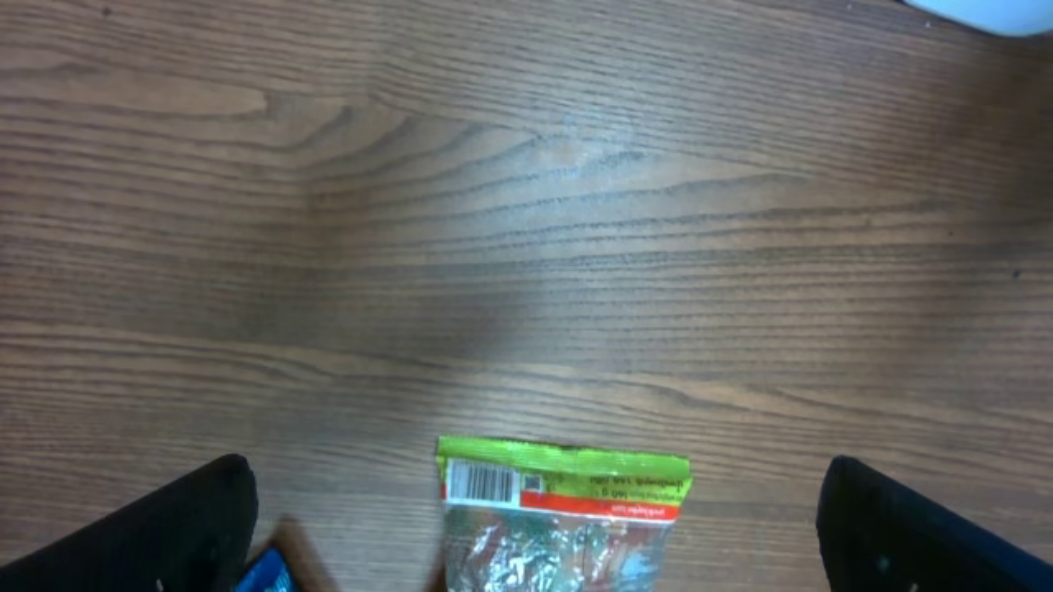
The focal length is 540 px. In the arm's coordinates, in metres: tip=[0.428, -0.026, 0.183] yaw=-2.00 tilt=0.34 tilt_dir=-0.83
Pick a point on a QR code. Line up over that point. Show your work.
QR code: at (532, 479)
Spot straight below the gripper: (477, 310)
Offset right in the image ≈ 0.028 m
Offset up in the image ≈ -0.087 m
Image right, in the arm's axes = (cos(yaw), sin(yaw)) = (cos(-2.00), sin(-2.00)) = (-0.416, -0.909)
Image up, in the arm's axes = (-sin(yaw), cos(yaw)) = (0.909, -0.416)
Move = offset right * image right + offset up * image up = 0.028 * (-0.416, -0.909) + (-0.087) * (0.909, -0.416) = (-0.091, 0.011) m
Goal = tip + move = (0.428, -0.026) + (-0.091, 0.011) = (0.337, -0.015) m
Distance to move = sqrt((-0.091)^2 + 0.011^2) = 0.092 m
Lined up to begin with (within 0.02 m)? 0.092 >= 0.02, so no
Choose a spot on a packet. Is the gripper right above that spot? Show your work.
Packet: at (561, 512)
Spot straight below the gripper: (477, 310)
Offset right in the image ≈ 0.041 m
Offset up in the image ≈ -0.100 m
Image right, in the arm's axes = (cos(yaw), sin(yaw)) = (cos(-2.00), sin(-2.00)) = (-0.416, -0.909)
Image up, in the arm's axes = (-sin(yaw), cos(yaw)) = (0.909, -0.416)
Move = offset right * image right + offset up * image up = 0.041 * (-0.416, -0.909) + (-0.100) * (0.909, -0.416) = (-0.108, 0.004) m
Goal = tip + move = (0.428, -0.026) + (-0.108, 0.004) = (0.320, -0.022) m
Distance to move = sqrt((-0.108)^2 + 0.004^2) = 0.108 m
Lined up (within 0.02 m)? 0.108 >= 0.02, so no
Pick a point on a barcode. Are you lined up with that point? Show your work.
Barcode: at (481, 484)
Spot straight below the gripper: (477, 310)
Offset right in the image ≈ 0.001 m
Offset up in the image ≈ -0.087 m
Image right, in the arm's axes = (cos(yaw), sin(yaw)) = (cos(-2.00), sin(-2.00)) = (-0.416, -0.909)
Image up, in the arm's axes = (-sin(yaw), cos(yaw)) = (0.909, -0.416)
Move = offset right * image right + offset up * image up = 0.001 * (-0.416, -0.909) + (-0.087) * (0.909, -0.416) = (-0.079, 0.035) m
Goal = tip + move = (0.428, -0.026) + (-0.079, 0.035) = (0.349, 0.009) m
Distance to move = sqrt((-0.079)^2 + 0.035^2) = 0.086 m
Lined up (within 0.02 m)? 0.086 >= 0.02, so no
